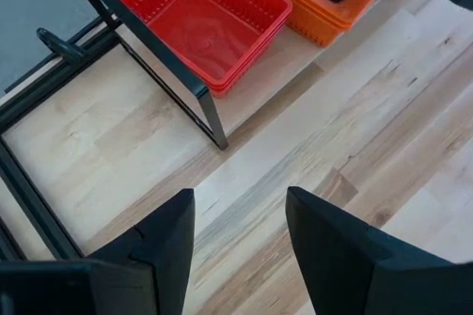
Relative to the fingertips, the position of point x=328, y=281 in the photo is lower.
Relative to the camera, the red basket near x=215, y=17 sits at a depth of 0.373 metres.
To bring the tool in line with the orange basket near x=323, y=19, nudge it right.
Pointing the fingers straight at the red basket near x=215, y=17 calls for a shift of 0.006 metres to the left and 0.080 metres up.
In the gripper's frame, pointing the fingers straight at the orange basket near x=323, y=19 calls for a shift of 0.100 metres to the right and 0.074 metres up.
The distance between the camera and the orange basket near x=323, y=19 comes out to 0.301 metres.
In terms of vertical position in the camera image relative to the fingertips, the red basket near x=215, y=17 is further up.
